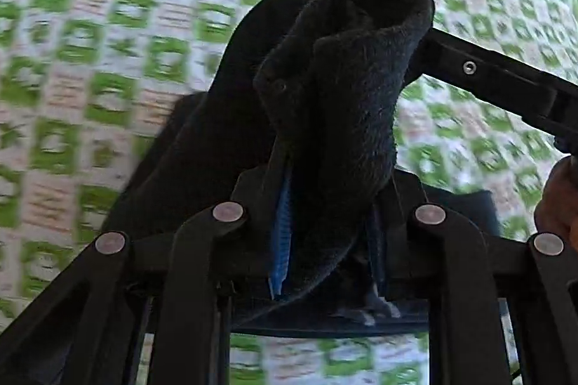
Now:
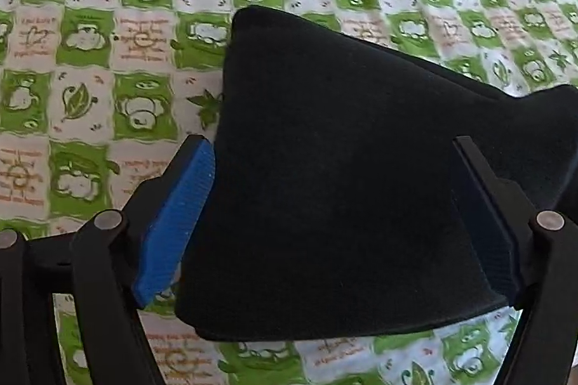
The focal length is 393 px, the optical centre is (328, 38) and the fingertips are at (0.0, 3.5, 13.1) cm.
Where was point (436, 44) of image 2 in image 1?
[403, 133]
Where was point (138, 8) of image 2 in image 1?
[156, 80]
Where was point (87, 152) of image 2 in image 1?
[109, 196]
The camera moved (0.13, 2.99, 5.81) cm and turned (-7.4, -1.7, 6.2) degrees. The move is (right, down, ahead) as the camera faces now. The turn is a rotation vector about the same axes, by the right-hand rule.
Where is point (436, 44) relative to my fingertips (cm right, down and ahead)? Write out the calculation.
Match in image 1: (403, 133)
Lens distortion: too large to triangulate
Depth by eye ≈ 31.3 cm
Right of the camera ≈ 8.8 cm
Down from the camera ≈ 0.4 cm
Offset = (right, down, depth) - fingertips = (8.8, 0.4, 31.3) - (0.0, 3.5, 13.1) = (8.8, -3.1, 18.2) cm
Between the fingers? no
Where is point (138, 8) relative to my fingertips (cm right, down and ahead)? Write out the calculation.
Match in image 1: (156, 80)
Lens distortion: too large to triangulate
Depth by eye ≈ 24.5 cm
Right of the camera ≈ -13.0 cm
Down from the camera ≈ -2.1 cm
Offset = (right, down, depth) - fingertips = (-13.0, -2.1, 24.5) - (0.0, 3.5, 13.1) = (-13.0, -5.6, 11.4) cm
Between the fingers? no
